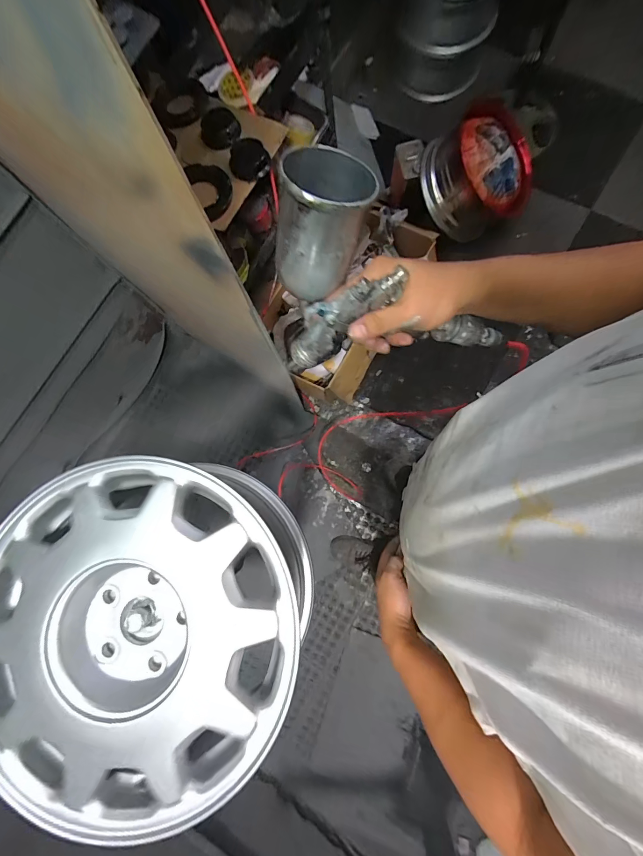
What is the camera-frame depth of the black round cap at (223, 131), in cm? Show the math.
Opposite edges: (220, 106), (220, 150)
Physical span parallel to the image plane ≈ 10.4 cm
Apparent span = 150 - 106 = 44 px
Focal length ≈ 340 px
Depth = focal length * physical span / apparent span = 340 * 10.4 / 44 = 80.4 cm
